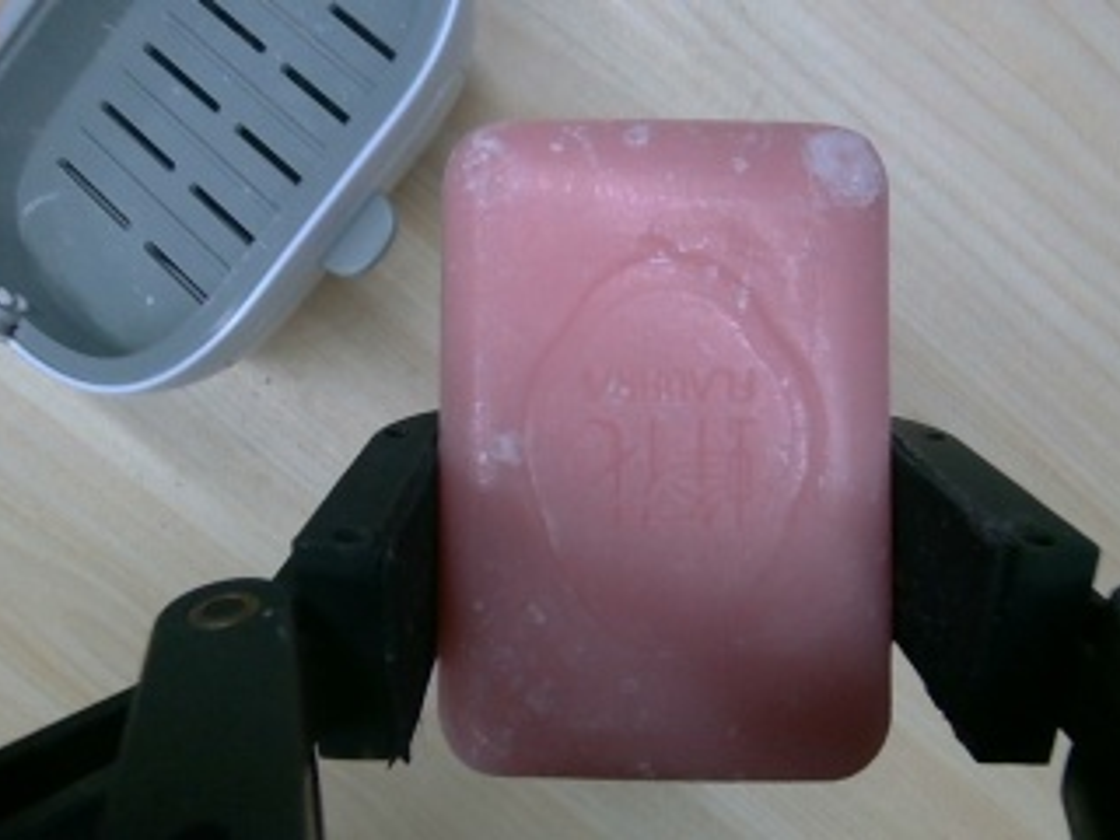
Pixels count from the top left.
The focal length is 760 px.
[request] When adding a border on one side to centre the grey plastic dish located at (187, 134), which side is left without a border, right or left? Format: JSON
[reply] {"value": "right"}
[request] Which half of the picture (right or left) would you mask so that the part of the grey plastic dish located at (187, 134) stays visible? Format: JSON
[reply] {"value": "right"}
